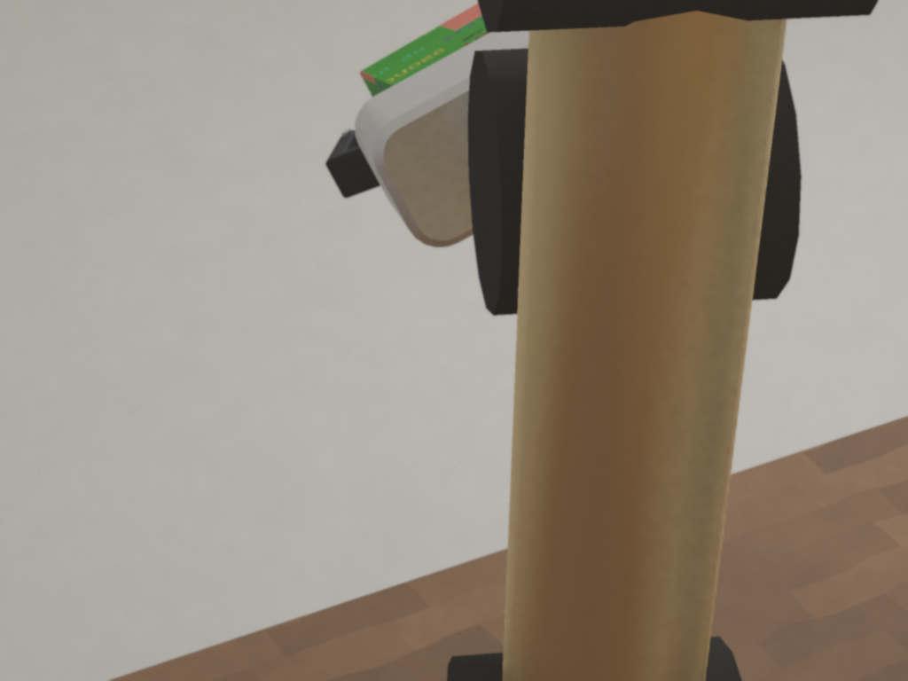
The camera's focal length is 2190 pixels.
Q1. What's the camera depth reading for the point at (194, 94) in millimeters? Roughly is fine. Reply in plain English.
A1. Looks like 2847 mm.

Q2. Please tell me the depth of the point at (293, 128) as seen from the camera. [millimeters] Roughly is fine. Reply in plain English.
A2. Depth: 2770 mm.

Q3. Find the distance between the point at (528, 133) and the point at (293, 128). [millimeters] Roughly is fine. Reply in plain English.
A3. About 2195 mm.

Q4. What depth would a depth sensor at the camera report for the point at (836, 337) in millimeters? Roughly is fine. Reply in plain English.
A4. 2371 mm from the camera.

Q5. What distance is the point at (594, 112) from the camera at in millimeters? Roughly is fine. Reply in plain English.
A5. Approximately 563 mm.

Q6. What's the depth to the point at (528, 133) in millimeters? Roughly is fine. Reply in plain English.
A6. Close to 597 mm.

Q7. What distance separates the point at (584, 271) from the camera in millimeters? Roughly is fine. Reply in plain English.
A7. The point at (584, 271) sits about 595 mm away.

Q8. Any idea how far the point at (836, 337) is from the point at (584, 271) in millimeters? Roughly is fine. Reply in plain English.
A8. It comes to 1817 mm.

